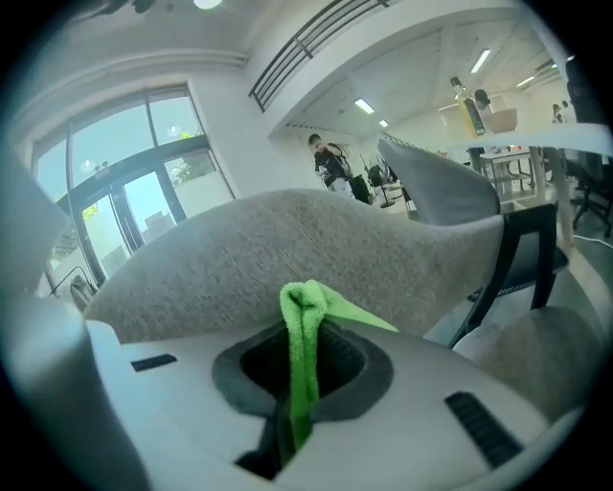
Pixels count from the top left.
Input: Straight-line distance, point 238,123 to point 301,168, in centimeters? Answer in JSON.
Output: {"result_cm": 162.9}
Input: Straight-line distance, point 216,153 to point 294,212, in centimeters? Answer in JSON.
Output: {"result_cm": 286.2}
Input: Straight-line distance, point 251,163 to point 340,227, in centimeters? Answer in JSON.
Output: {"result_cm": 281.5}
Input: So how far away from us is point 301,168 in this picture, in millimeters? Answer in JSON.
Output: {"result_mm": 3116}
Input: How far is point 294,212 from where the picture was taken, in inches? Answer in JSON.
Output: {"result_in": 4.8}
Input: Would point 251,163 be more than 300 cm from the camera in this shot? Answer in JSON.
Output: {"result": false}
